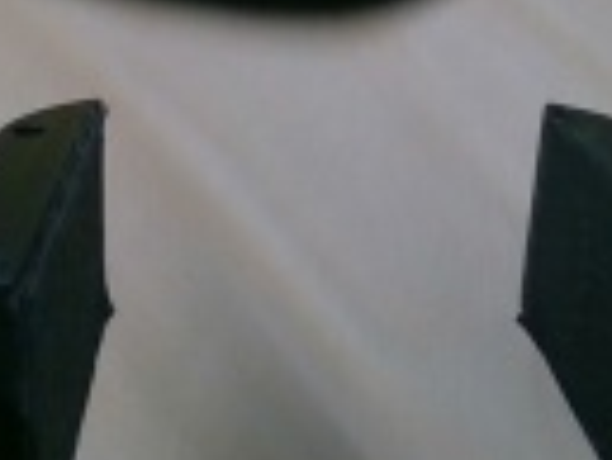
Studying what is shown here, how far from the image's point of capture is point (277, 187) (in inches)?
6.37

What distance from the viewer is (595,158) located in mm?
91

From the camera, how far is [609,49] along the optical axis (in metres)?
0.174

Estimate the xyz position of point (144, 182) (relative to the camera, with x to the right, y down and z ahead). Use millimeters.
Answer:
(-26, -8, 162)

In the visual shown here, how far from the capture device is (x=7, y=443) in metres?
0.074

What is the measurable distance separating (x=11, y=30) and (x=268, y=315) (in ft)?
0.230

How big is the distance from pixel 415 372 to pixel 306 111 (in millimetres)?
46

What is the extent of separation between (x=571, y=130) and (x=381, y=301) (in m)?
0.062

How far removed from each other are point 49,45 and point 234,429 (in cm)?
7.5

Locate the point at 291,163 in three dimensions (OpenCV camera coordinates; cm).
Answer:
(-0.2, -1.1, 16.4)

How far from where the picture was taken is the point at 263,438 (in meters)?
0.144

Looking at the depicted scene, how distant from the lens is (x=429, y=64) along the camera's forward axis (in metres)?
0.173

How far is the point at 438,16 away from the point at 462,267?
0.047 metres

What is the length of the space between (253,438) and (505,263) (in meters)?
0.045

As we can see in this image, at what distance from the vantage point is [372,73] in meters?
0.172

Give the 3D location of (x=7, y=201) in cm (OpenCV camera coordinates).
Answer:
(-2.4, -0.2, 8.1)

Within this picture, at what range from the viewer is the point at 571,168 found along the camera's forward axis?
0.095m

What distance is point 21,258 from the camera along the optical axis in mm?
73
